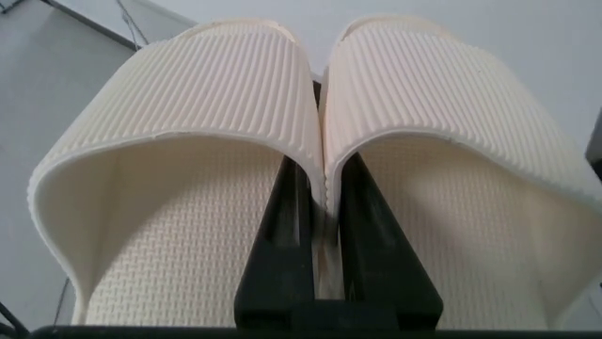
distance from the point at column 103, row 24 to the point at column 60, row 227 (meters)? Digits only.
1.099
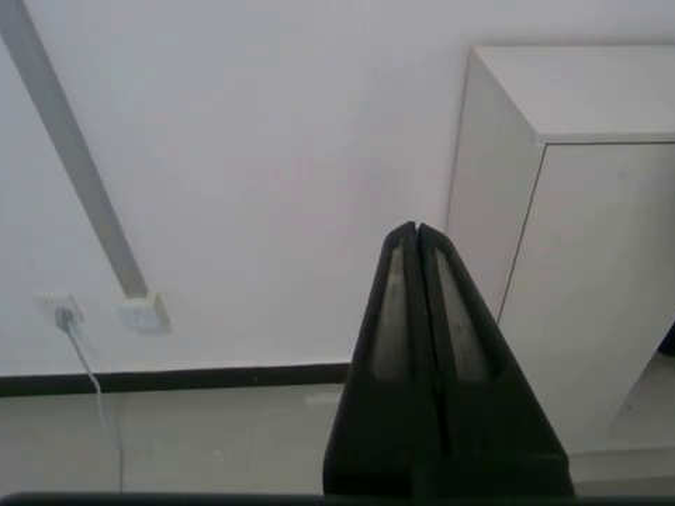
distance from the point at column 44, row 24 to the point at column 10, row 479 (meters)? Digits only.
0.839
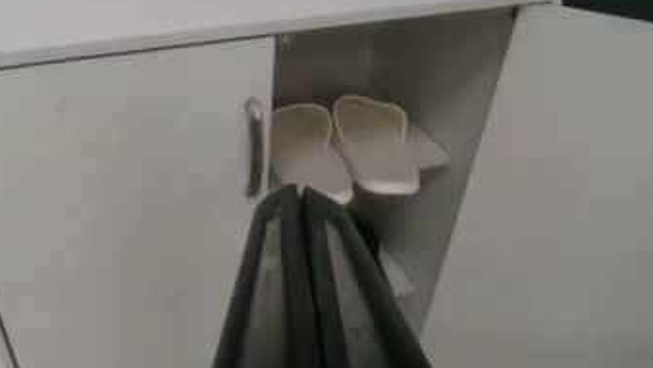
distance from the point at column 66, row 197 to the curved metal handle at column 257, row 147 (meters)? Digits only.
0.143
